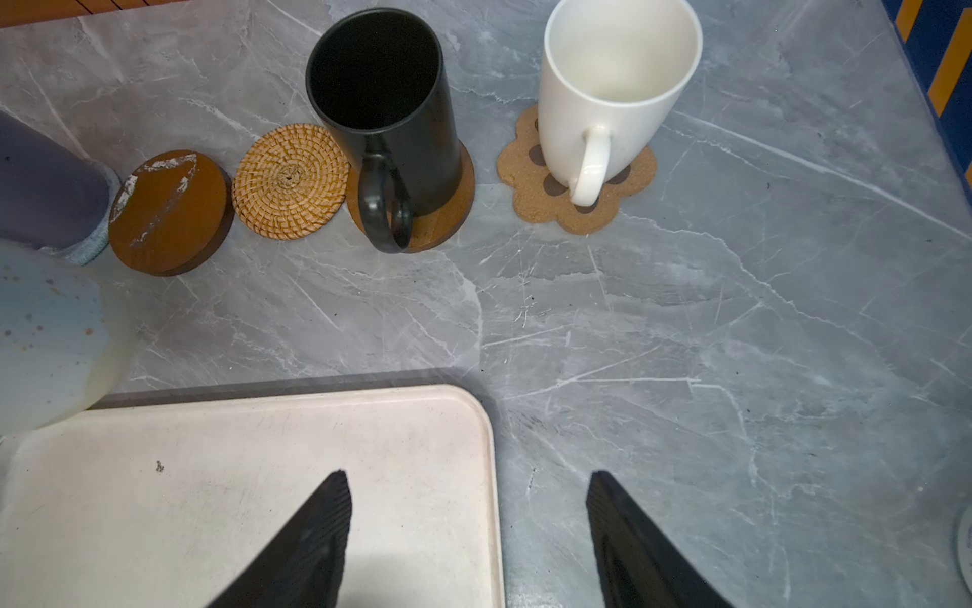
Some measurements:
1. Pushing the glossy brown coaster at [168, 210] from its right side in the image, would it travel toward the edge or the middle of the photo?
the edge
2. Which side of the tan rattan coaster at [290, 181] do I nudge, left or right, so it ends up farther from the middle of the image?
right
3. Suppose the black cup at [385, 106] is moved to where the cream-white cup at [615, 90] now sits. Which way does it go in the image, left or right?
right
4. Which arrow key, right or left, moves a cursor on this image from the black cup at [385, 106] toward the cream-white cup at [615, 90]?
right
